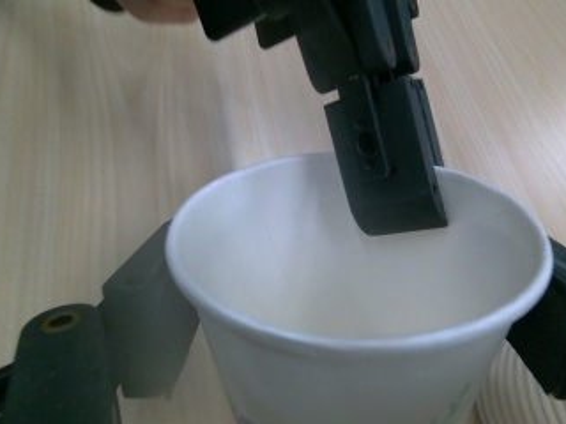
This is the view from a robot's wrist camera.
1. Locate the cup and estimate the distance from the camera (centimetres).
(x=351, y=352), 5.1cm
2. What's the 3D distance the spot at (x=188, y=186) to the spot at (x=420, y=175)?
13.0cm
